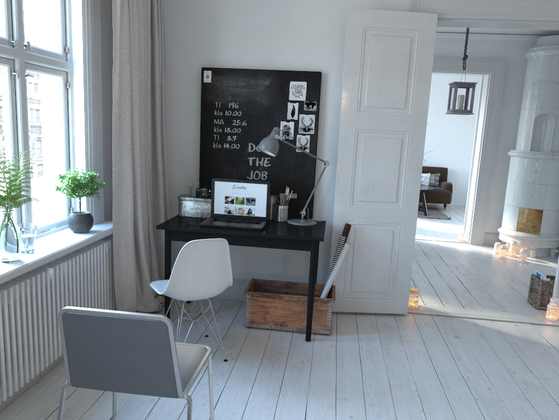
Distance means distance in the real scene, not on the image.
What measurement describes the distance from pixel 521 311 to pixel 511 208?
2.49 m

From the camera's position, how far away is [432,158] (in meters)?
10.6

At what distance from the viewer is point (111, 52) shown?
346cm

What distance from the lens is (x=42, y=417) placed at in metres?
2.39

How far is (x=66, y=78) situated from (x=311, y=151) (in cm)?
182

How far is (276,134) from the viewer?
3.43 meters

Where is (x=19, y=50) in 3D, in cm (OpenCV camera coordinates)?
(-139, -90, 258)

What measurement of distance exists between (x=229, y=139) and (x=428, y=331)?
2.17 meters

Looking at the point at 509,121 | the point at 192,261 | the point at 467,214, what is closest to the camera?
the point at 192,261

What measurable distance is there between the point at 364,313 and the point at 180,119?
2.20m

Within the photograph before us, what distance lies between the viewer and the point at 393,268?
3.90m

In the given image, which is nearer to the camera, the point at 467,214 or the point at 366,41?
the point at 366,41

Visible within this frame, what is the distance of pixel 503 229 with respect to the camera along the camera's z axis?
646 cm

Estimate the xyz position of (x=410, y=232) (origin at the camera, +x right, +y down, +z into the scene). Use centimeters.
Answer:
(104, 11, 385)

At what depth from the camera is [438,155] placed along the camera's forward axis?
10550mm

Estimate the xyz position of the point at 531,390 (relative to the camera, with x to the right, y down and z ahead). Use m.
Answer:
(1.51, 1.02, 2.90)

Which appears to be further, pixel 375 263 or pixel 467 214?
pixel 467 214

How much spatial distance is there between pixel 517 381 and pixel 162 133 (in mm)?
3063

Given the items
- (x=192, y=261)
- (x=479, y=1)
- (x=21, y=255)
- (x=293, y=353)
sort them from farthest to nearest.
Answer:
(x=479, y=1) > (x=293, y=353) > (x=192, y=261) > (x=21, y=255)

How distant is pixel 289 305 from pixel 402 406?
1125mm

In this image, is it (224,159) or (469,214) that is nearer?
(224,159)

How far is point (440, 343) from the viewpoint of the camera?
349cm

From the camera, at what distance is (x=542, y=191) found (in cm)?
604
